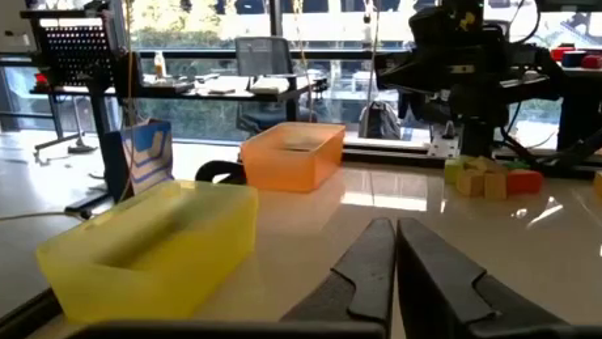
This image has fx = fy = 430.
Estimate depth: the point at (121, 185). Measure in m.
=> 2.88 m
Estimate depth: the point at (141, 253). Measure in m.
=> 0.48 m
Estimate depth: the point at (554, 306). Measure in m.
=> 0.36 m
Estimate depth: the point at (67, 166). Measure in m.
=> 3.63 m
